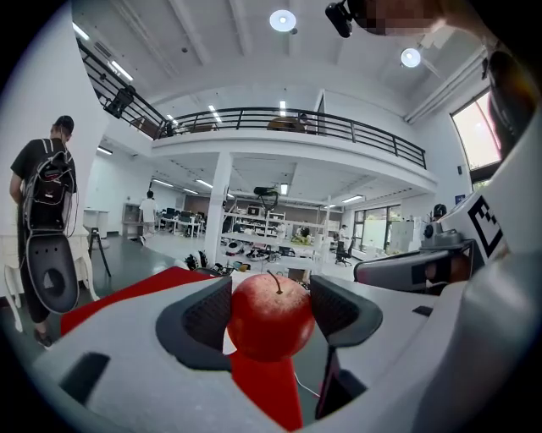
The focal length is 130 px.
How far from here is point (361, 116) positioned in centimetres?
255.6

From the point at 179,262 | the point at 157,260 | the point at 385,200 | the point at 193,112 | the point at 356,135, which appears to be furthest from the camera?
the point at 193,112

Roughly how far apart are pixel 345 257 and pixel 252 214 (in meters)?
4.483

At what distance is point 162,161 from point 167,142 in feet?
4.212

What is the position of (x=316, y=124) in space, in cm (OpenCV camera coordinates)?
(107.2, -213.3, 256.6)

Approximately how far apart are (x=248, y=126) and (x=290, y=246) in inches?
106.65

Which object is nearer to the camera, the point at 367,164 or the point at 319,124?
the point at 367,164

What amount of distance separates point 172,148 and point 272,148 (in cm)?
244.7

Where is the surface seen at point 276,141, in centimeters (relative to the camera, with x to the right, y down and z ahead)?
(10.7, -139.2, 223.6)

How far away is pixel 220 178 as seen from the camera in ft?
7.554

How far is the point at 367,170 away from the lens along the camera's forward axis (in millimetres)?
2165

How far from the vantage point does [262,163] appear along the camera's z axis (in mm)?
3323

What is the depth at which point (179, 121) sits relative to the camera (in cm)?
332.2

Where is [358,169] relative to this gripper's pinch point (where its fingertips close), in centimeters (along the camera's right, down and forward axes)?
(176.1, -96.6, 209.9)

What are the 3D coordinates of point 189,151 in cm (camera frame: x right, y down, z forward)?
(-181.2, -140.2, 239.6)

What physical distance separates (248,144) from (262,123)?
1374 mm

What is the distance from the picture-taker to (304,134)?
6.953 ft

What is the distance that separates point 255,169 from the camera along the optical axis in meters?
3.774

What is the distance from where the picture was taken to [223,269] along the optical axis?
1957 millimetres

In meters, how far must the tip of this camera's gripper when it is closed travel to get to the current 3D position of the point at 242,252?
2.721

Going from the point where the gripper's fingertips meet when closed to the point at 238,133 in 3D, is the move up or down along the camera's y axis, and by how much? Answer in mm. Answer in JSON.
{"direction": "up", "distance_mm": 1653}

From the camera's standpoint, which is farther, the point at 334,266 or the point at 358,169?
the point at 334,266

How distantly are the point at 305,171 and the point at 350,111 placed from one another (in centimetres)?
217.3

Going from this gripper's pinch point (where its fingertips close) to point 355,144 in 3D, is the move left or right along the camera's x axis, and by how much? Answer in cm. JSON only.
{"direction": "right", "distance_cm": 165.2}

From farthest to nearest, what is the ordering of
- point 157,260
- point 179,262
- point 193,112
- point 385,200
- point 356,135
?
point 193,112 → point 385,200 → point 356,135 → point 157,260 → point 179,262

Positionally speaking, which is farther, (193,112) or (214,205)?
(193,112)

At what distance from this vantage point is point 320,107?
309.8 cm
